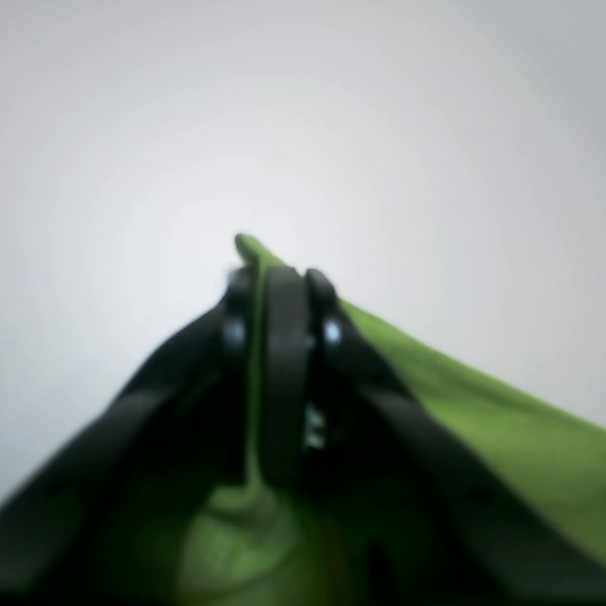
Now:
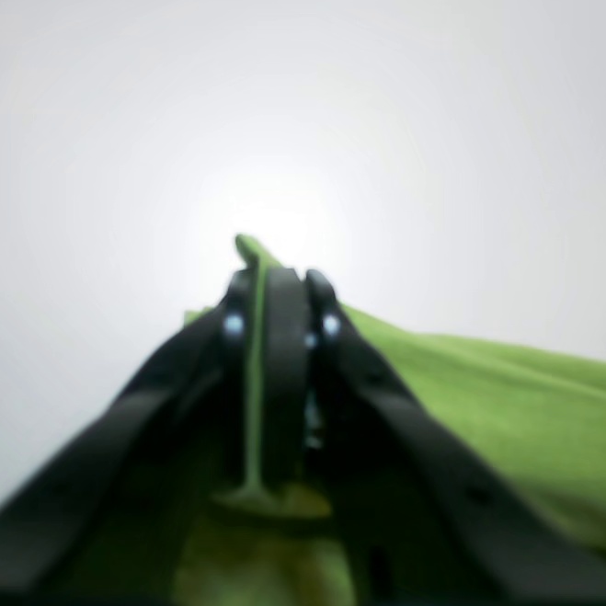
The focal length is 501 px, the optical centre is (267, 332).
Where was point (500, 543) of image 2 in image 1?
on the gripper
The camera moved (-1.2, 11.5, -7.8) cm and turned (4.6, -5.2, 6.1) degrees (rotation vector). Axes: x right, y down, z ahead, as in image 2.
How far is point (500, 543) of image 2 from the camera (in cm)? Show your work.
In image 1: it moves with the camera, so can't triangulate
Estimated depth ~ 5.6 cm
